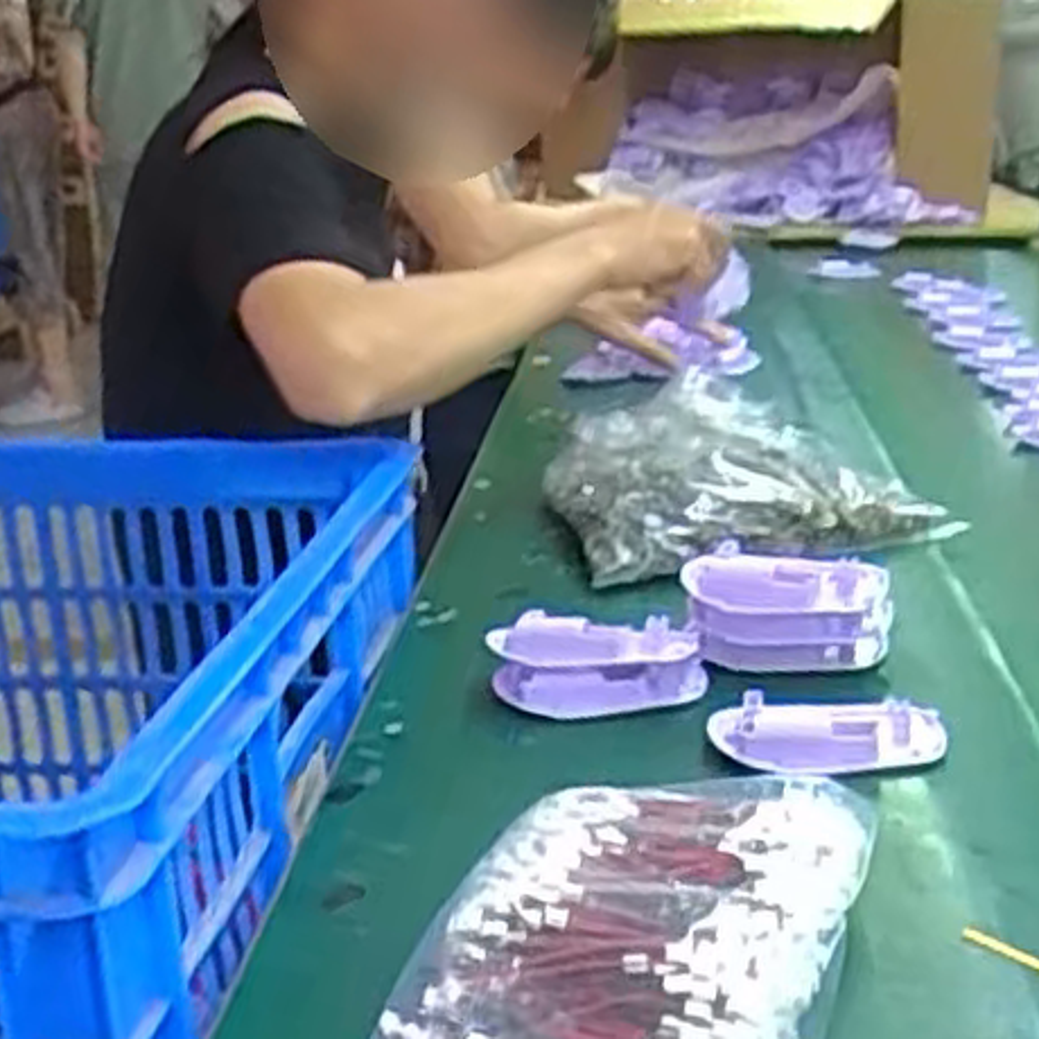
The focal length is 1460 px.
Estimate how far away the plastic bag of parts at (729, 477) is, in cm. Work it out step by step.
Endpoints: (588, 577), (968, 523)
True size: about 24.2 cm
Size in the image = sqrt((968 - 588)^2 + (577 - 523)^2) = 384 px
Depth = focal length * true size / size in the image = 1460 * 24.2 / 384 = 92.0 cm
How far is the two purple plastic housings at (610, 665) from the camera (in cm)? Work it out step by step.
Endpoints: (491, 676), (709, 676)
True size: about 10.1 cm
Size in the image = 709 - 491 = 218 px
Depth = focal length * true size / size in the image = 1460 * 10.1 / 218 = 67.6 cm
